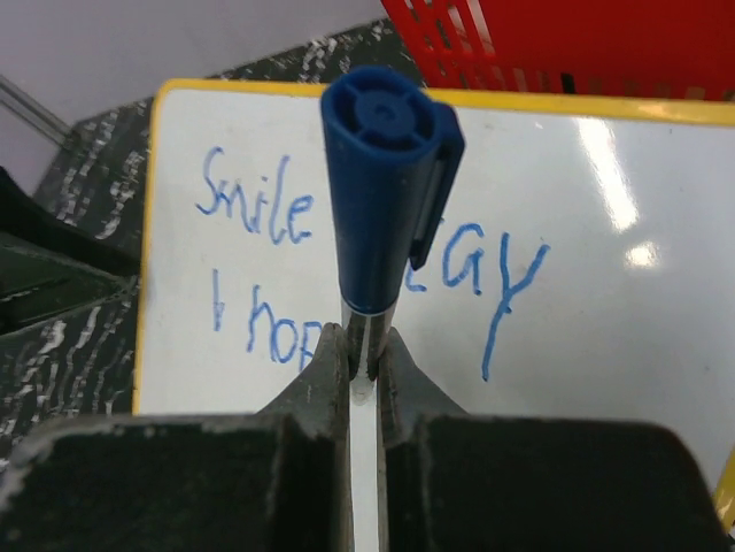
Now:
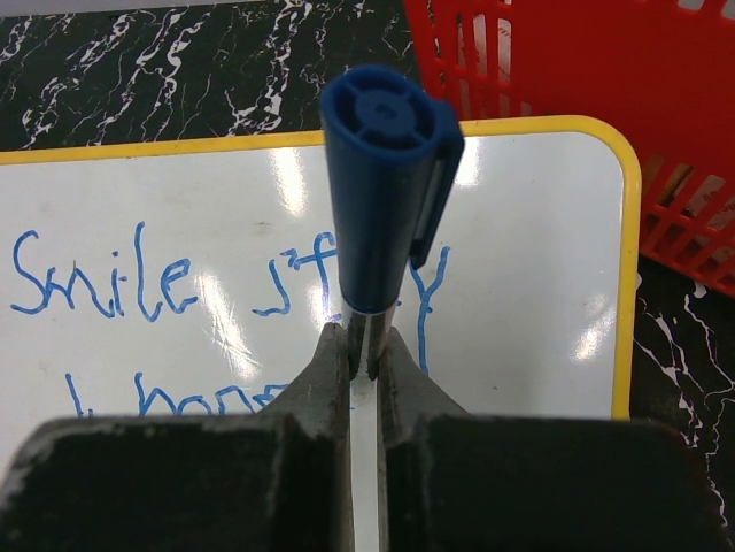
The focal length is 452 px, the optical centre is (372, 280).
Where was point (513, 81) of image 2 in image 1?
[498, 50]
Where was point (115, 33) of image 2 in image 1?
hidden
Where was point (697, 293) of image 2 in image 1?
out of view
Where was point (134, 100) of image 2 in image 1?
hidden
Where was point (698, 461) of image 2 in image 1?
on the gripper
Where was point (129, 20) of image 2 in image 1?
hidden
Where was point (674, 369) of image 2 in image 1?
out of view
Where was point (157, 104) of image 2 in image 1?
hidden
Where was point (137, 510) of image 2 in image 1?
on the gripper
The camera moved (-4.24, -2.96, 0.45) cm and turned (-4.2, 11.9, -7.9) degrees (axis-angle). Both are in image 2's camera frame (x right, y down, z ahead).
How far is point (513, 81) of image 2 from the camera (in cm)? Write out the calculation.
Match in image 1: (498, 50)
Lens distortion: small
Without the rotation = (498, 50) rotated by (4.2, -11.9, 7.9) degrees = (436, 31)
Disparity in x = 436 - 513 = -77 px
Pixels from centre = 436 - 372 = 64 px
Depth = (focal length · move right - pixels from centre · move ahead) / disparity = (452 · (-4.24) - 64 · 0.45) / (-77) = (-1916.48 - 28.8) / (-77) = -1945.28 / (-77) = 25.3 cm
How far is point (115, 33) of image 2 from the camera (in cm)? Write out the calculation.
Match in image 1: hidden, so can't triangulate
Depth ≈ 57.0 cm
